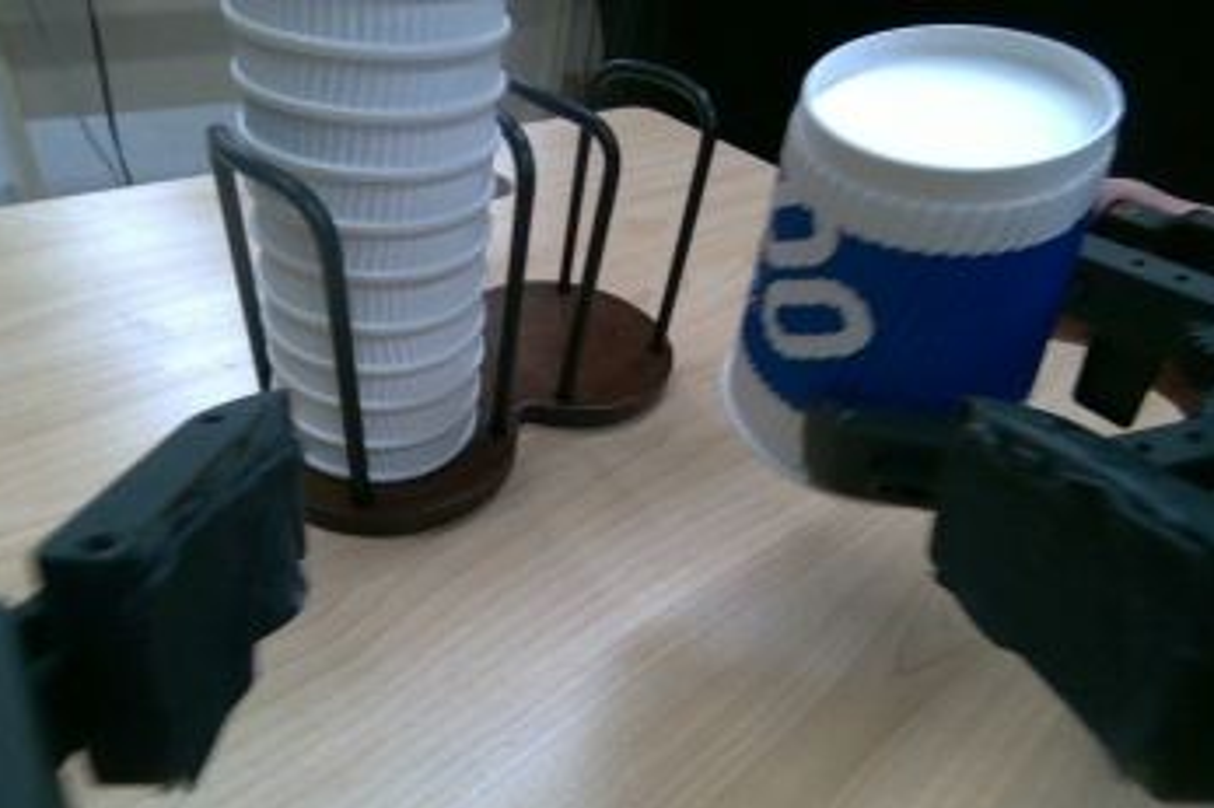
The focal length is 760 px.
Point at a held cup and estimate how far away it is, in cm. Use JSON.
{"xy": [928, 246], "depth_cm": 15.0}
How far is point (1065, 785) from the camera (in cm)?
22.9
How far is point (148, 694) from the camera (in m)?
0.066
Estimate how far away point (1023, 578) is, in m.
0.082
